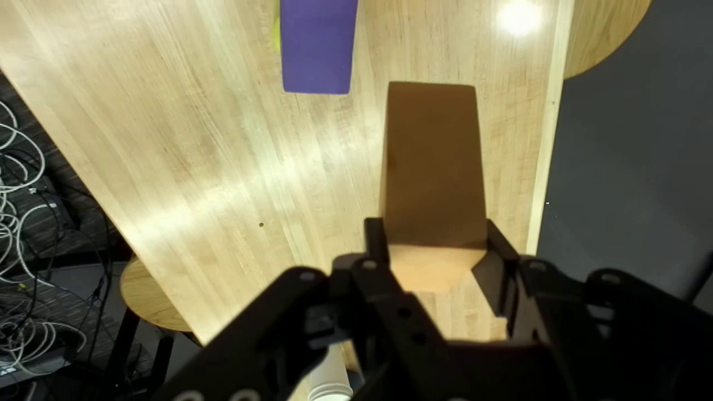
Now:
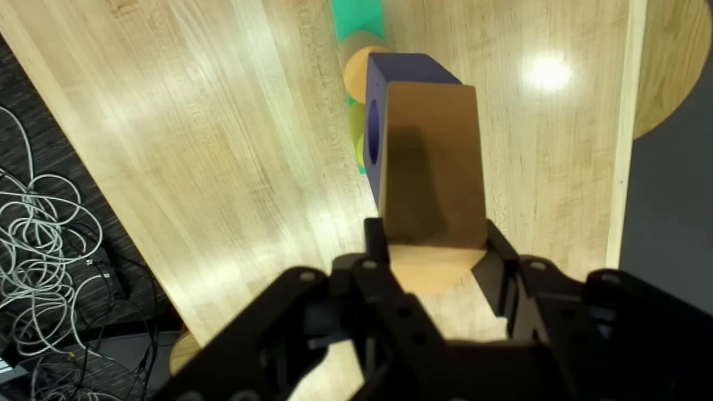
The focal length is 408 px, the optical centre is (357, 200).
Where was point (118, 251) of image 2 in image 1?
[63, 180]
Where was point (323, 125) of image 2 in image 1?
[255, 25]
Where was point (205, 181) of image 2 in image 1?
[131, 82]
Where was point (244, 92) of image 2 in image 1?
out of view
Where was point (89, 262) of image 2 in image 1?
[32, 190]
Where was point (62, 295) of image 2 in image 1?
[6, 225]
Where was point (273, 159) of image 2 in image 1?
[203, 61]
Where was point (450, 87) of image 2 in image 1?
moved
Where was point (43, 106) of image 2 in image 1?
out of view
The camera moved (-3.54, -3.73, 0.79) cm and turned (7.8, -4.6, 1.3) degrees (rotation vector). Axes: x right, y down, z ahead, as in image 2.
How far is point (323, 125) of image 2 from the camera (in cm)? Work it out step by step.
In image 1: (255, 25)
Lens distortion: small
With the camera's turn undone = (255, 25) rotated by (-7.8, 4.6, -1.3) degrees = (290, 92)
Parallax in x = 290 - 323 = -33 px
Pixels from centre = 290 - 357 = -67 px
Depth = (focal length × move right - pixels from centre × move ahead) / parallax = (408 × (-3.54) - (-67) × 0.79) / (-33) = (-1444.32 - (-52.93)) / (-33) = -1391.39 / (-33) = 42.2 cm
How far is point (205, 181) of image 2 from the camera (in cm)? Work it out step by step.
In image 1: (131, 82)
Lens distortion: small
With the camera's turn undone = (131, 82) rotated by (-7.8, 4.6, -1.3) degrees = (176, 148)
Parallax in y = 148 - 181 = -33 px
Pixels from centre = 148 - 200 = -52 px
Depth = (focal length × move down - pixels from centre × move ahead) / parallax = (408 × (-3.73) - (-52) × 0.79) / (-33) = (-1521.84 - (-41.08)) / (-33) = -1480.76 / (-33) = 44.9 cm
